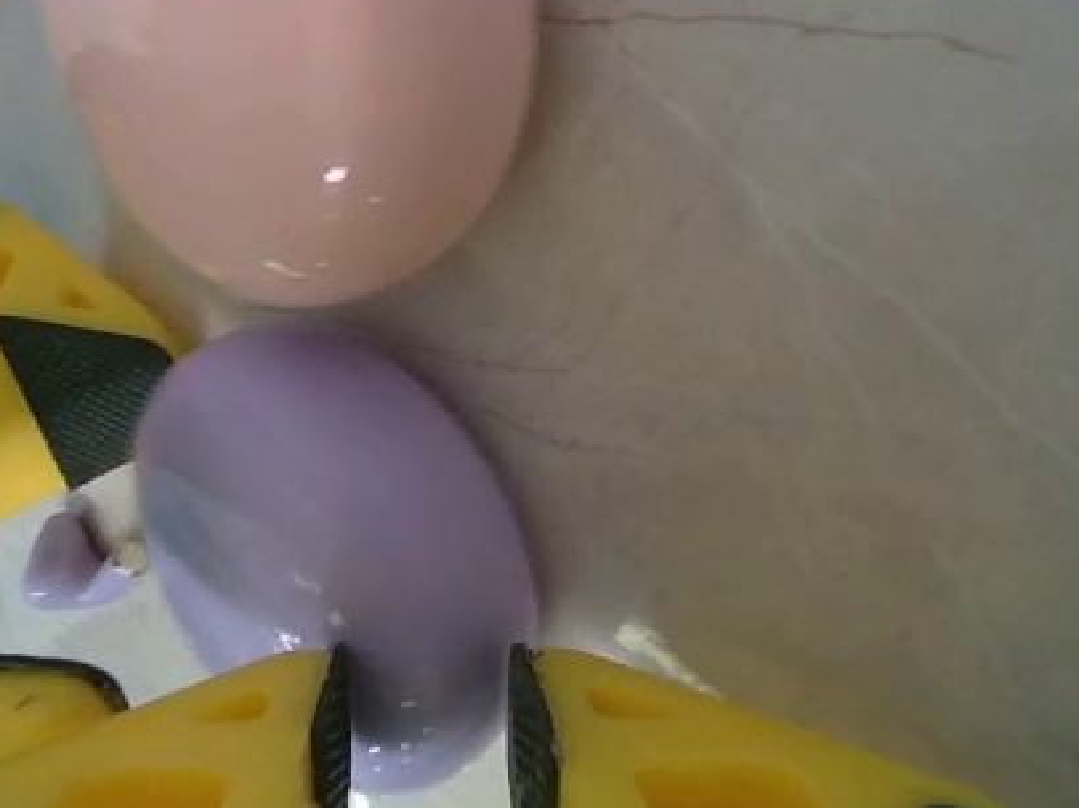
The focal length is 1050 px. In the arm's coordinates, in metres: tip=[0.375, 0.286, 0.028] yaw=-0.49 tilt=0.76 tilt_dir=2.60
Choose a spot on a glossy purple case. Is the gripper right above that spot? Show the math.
Glossy purple case: pixel (330, 530)
Where the gripper would land: (426, 703)
Gap right in the image: about -0.010 m
Gap up in the image: about 0.014 m
Image right, in the arm's axes = (cos(yaw), sin(yaw)) = (cos(-0.49), sin(-0.49)) = (0.882, -0.471)
Image up, in the arm's axes = (-sin(yaw), cos(yaw)) = (0.471, 0.882)
Move = gap right * image right + gap up * image up = -0.010 * (0.882, -0.471) + 0.014 * (0.471, 0.882) = (-0.002, 0.017) m
New position = tip + move = (0.375, 0.286) + (-0.002, 0.017) = (0.373, 0.303) m
Length of the move = sqrt((-0.002)^2 + 0.017^2) = 0.017 m
Lined up (within 0.02 m)? 0.017 < 0.02, so yes
